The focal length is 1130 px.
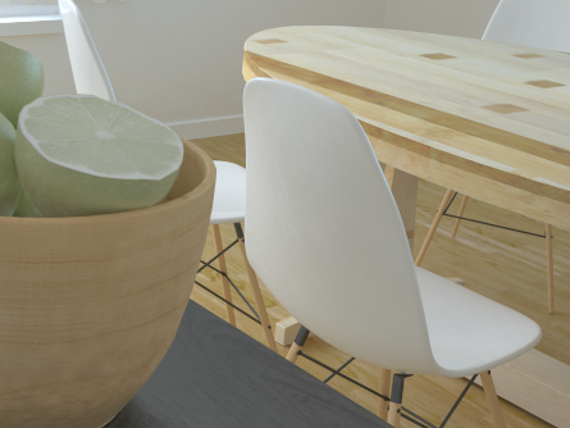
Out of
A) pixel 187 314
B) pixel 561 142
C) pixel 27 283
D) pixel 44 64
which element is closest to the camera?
pixel 27 283

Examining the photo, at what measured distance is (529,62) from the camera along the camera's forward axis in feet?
9.88

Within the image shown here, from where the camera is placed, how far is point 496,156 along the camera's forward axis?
2.09 m

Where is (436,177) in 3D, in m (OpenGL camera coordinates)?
(0.27, 0.07, -2.13)

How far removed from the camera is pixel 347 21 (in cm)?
510

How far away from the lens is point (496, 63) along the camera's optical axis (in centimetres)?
296

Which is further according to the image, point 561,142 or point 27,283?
point 561,142

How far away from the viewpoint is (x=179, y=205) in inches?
22.0

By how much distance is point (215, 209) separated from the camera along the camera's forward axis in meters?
2.51

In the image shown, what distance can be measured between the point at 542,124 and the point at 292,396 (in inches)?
69.8

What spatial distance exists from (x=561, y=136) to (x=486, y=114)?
0.58 feet

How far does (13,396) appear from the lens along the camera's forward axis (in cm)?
56

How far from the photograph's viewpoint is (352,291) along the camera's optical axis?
5.88 ft

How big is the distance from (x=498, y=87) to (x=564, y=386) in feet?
2.25

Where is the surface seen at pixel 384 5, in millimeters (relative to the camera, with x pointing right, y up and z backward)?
(458, 954, -5222)

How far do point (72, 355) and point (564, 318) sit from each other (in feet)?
9.56

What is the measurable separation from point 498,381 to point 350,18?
2.63 m

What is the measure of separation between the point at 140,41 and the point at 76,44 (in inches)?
83.6

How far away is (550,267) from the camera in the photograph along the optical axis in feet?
11.0

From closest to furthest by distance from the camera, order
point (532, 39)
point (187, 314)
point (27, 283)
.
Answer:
point (27, 283) < point (187, 314) < point (532, 39)

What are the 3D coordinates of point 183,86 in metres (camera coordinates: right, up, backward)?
(-0.41, 0.52, -4.60)

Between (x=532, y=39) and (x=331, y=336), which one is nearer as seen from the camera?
(x=331, y=336)
